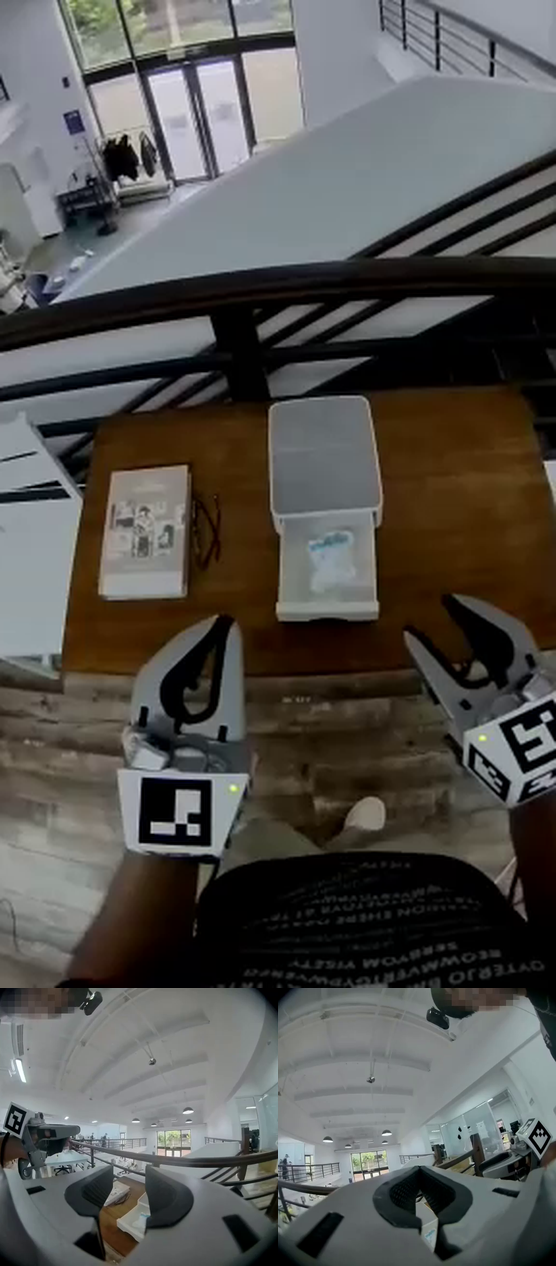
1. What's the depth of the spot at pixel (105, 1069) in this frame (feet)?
~8.5 feet
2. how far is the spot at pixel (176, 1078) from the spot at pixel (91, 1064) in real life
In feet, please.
~12.2 feet
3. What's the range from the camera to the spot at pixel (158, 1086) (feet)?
~13.6 feet
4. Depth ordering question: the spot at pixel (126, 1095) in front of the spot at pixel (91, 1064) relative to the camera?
No
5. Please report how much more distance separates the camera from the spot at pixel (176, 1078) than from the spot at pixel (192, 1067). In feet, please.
~2.7 feet
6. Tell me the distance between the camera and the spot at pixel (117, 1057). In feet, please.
~7.3 feet
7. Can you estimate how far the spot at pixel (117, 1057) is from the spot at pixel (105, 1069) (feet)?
~2.3 feet
